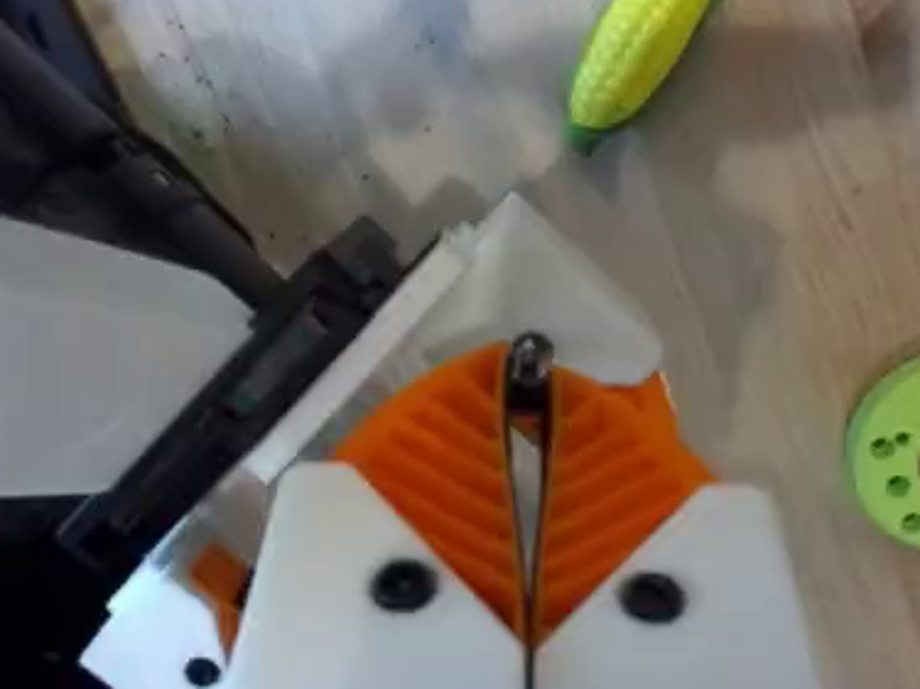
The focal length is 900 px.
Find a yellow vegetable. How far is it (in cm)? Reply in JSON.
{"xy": [648, 35], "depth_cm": 32.2}
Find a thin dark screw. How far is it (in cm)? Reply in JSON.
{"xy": [526, 369], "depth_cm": 18.4}
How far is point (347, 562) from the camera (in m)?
0.141
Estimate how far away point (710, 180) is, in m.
0.367
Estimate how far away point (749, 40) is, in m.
0.349
